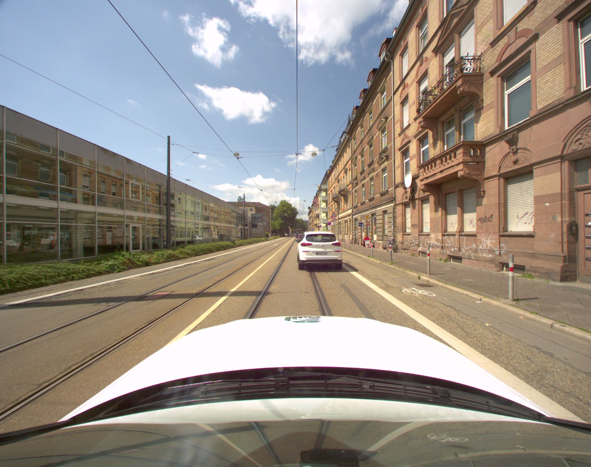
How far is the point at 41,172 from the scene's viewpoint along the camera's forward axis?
1486 centimetres

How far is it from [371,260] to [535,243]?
6899 millimetres

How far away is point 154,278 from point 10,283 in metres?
3.53

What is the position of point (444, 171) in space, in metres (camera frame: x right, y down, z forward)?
(6.34, -2.61, 9.69)

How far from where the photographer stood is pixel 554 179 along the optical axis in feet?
20.5

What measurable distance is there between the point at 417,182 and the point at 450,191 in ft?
9.87

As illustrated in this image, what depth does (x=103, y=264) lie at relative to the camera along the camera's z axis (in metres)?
9.53

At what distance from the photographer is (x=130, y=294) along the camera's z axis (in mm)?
5707

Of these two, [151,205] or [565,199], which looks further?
[151,205]

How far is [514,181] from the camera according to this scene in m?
7.67

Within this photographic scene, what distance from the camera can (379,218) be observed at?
1969 centimetres

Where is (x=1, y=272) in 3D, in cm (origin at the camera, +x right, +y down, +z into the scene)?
(-871, 117, 645)

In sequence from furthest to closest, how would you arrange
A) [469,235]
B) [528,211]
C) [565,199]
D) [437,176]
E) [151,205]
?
[151,205], [437,176], [469,235], [528,211], [565,199]

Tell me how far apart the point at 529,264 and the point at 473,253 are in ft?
7.47

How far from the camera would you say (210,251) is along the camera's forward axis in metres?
19.0

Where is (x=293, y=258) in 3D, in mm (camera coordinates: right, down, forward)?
(-362, 1629, 13739)

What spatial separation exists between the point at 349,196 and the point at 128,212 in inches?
985

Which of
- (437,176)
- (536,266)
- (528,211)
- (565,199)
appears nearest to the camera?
(565,199)

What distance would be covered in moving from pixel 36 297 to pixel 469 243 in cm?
1462

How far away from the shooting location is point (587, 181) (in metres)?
5.75

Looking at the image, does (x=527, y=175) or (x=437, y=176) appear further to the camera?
(x=437, y=176)

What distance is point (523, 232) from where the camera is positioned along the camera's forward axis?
23.6ft

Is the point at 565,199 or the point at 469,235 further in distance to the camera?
the point at 469,235
